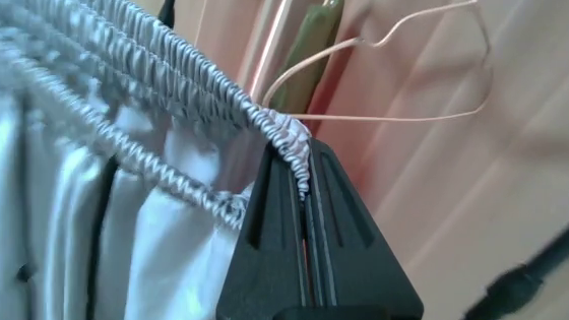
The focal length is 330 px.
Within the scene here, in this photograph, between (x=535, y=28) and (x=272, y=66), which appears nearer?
(x=535, y=28)

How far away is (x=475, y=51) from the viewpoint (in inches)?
18.87

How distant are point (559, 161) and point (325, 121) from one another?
1.189ft

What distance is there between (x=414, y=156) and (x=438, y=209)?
10.0cm

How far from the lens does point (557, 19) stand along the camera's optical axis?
0.42 metres

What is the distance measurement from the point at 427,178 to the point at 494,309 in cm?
27.2

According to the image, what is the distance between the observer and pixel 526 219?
0.51 m

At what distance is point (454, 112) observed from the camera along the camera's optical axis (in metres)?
0.52

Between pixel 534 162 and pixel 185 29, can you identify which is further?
pixel 185 29

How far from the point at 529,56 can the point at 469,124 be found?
114mm

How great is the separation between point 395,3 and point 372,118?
0.608 ft

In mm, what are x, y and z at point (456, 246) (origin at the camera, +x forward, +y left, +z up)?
(575, -297, -149)

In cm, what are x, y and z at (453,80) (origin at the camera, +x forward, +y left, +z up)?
(50.6, -25.5, 12.0)

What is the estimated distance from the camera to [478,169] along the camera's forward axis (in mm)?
520

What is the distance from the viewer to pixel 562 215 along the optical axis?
1.583ft

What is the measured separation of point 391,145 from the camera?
0.59 metres

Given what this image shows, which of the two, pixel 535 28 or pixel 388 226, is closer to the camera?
pixel 535 28

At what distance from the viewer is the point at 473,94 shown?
19.51 inches

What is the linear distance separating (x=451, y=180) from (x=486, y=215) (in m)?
0.07

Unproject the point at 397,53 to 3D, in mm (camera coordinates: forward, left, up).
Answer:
(526, -178, 168)

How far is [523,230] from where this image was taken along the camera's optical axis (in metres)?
0.51
